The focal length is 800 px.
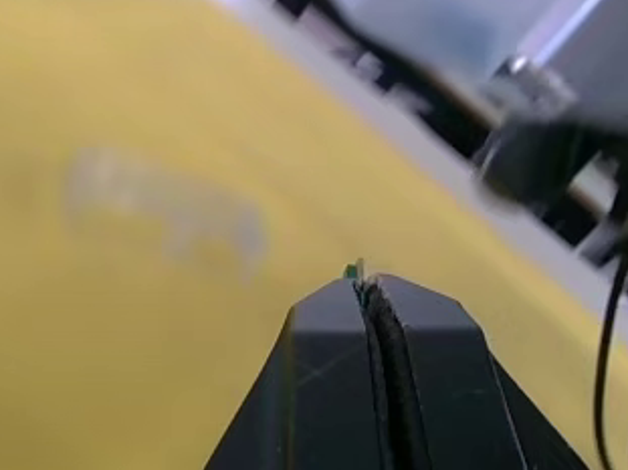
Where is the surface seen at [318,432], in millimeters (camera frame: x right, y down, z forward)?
(0, 16, 64)

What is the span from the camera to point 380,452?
0.207 ft

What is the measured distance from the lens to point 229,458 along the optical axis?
0.216 feet

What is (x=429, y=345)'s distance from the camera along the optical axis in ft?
0.248

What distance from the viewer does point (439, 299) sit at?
87 millimetres

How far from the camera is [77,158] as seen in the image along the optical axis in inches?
14.69

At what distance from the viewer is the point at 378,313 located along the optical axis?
3.33 inches

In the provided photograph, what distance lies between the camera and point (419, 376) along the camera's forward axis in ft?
0.234

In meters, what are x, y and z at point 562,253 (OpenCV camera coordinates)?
(0.227, 0.016, 0.736)

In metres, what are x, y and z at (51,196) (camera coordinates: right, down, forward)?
(-0.113, -0.017, 0.339)

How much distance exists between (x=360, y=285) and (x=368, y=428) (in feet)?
0.105

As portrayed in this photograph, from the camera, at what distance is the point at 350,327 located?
79 mm

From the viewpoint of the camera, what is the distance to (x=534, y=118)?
23.5 cm
